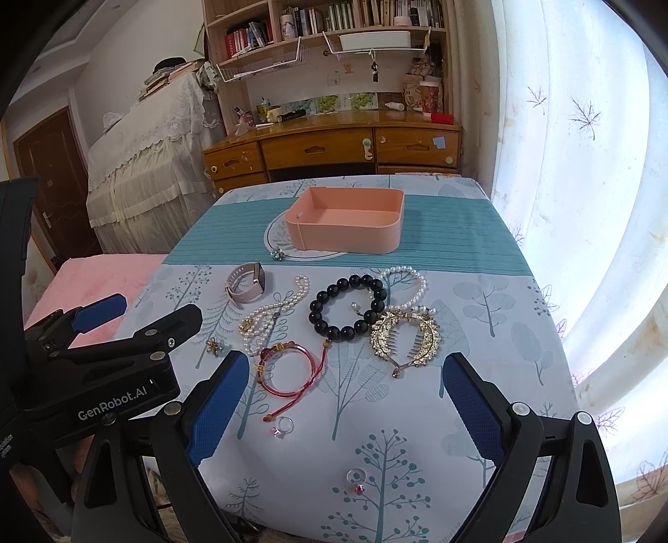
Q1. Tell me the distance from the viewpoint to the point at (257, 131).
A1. Estimated at 1049 mm.

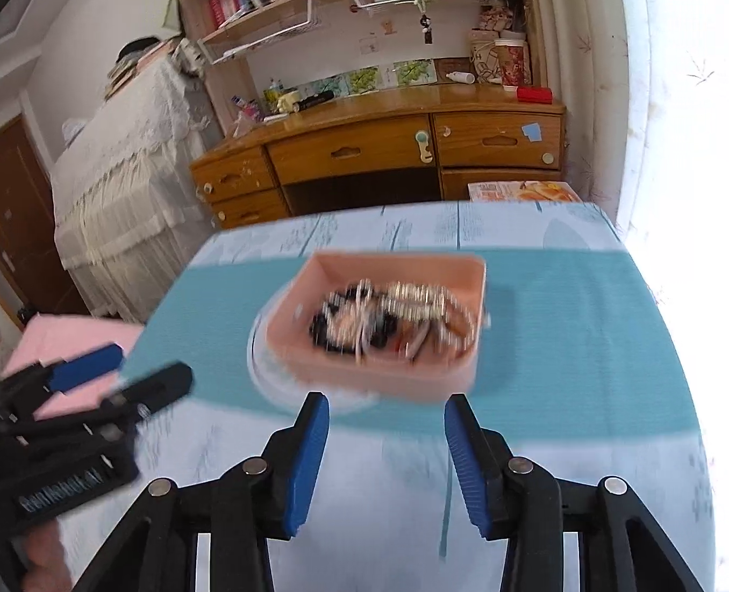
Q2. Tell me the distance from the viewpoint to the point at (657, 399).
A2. Estimated at 178 mm.

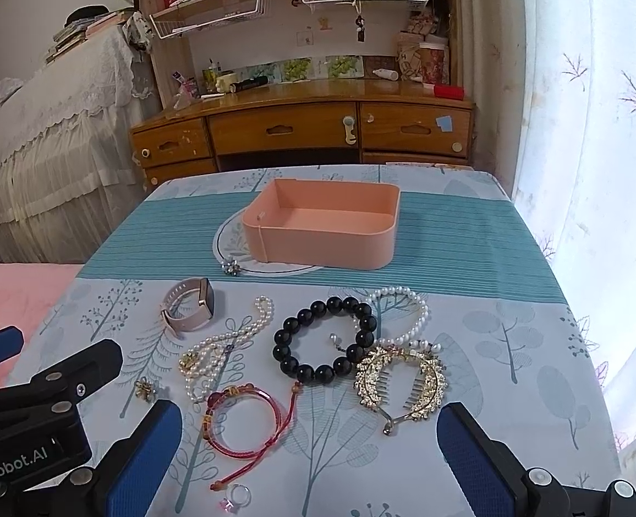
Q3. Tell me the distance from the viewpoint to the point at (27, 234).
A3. Estimated at 1323 mm.

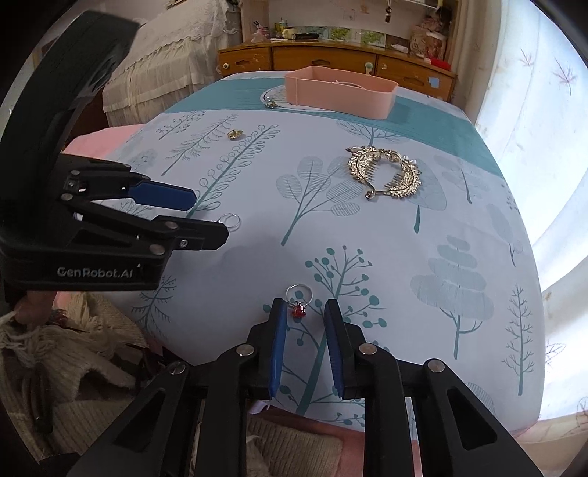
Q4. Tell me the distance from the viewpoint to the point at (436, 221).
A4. Estimated at 171 mm.

